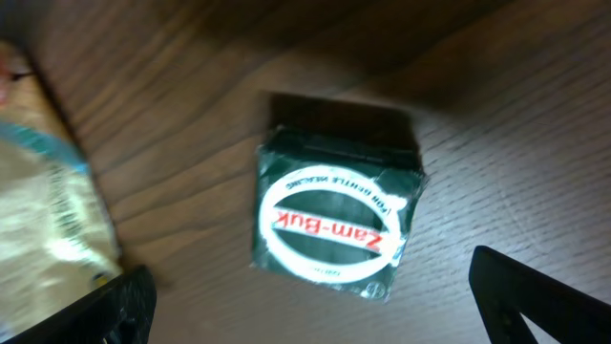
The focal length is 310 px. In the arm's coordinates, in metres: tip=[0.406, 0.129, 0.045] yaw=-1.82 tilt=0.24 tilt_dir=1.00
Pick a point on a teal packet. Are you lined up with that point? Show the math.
Teal packet: pixel (340, 186)
Where the gripper would land: (319, 235)
Gap right in the image ≈ 0.007 m
Gap up in the image ≈ 0.021 m
Image right, in the arm's axes = (cos(yaw), sin(yaw)) = (cos(-1.82), sin(-1.82)) = (-0.247, -0.969)
Image up, in the arm's axes = (-sin(yaw), cos(yaw)) = (0.969, -0.247)
Move = gap right · image right + gap up · image up = 0.007 · (-0.247, -0.969) + 0.021 · (0.969, -0.247) = (0.019, -0.012) m
Goal = tip + move = (0.406, 0.129) + (0.019, -0.012) = (0.425, 0.117) m
Distance to move = √(0.019² + (-0.012)²) = 0.022 m
Lined up (within 0.02 m)? 0.022 ≥ 0.02, so no
